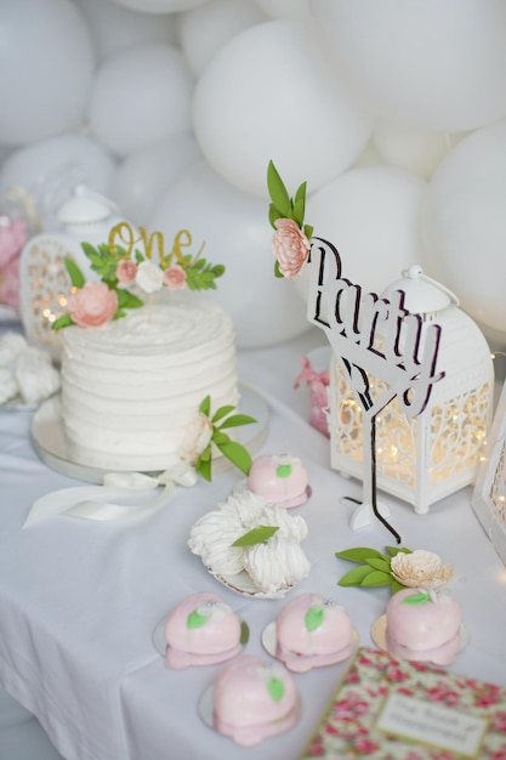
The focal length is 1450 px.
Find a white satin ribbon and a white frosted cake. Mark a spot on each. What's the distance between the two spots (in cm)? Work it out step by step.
White satin ribbon: pixel (112, 491), depth ≈ 156.4 cm
White frosted cake: pixel (145, 380), depth ≈ 155.6 cm
Gap in the image plane ≈ 12.5 cm
Depth gap = 156.4 - 155.6 = 0.8 cm
Total distance = sqrt(gap in the image plane^2 + depth gap^2) = sqrt(12.5^2 + 0.8^2) = 12.5 cm
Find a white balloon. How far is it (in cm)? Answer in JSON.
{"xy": [238, 255], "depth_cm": 183.6}
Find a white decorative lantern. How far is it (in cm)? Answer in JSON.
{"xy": [443, 419], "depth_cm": 148.1}
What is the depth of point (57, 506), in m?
1.53
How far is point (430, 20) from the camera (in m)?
1.44
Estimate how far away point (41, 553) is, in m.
1.48
